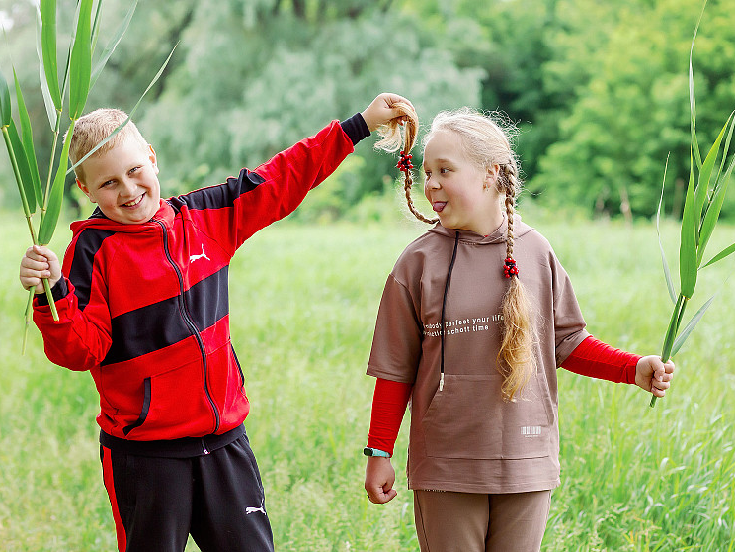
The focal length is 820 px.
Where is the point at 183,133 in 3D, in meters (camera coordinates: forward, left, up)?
(18.53, 4.16, 3.22)

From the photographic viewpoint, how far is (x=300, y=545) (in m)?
2.71

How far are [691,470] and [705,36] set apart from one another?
2029 cm

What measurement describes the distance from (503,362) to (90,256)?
101 cm

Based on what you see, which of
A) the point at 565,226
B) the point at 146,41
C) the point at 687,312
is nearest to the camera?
the point at 687,312

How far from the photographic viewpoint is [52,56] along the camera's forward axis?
5.37 ft

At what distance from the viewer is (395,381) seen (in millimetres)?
2020

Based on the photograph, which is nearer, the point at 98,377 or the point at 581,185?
the point at 98,377

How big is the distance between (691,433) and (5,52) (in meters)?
17.2

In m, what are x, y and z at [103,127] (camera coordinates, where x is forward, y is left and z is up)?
(1.98, 0.64, 0.36)

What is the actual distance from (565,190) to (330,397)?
20.9 metres

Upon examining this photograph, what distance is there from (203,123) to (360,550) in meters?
17.1

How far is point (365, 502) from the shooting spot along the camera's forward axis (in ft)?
9.50

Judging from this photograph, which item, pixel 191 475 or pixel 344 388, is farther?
pixel 344 388

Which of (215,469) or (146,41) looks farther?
(146,41)

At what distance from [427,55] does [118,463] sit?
1882 centimetres

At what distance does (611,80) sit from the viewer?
73.8 ft

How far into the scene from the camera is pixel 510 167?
206 cm

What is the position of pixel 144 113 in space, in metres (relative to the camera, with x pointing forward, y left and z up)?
(19.98, 5.42, 3.96)

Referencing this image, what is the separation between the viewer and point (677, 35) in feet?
71.1

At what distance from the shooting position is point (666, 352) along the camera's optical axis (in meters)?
1.96

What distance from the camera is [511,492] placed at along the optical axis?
6.22 ft

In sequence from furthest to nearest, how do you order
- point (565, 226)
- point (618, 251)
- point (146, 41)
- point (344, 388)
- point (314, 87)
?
point (146, 41)
point (314, 87)
point (565, 226)
point (618, 251)
point (344, 388)
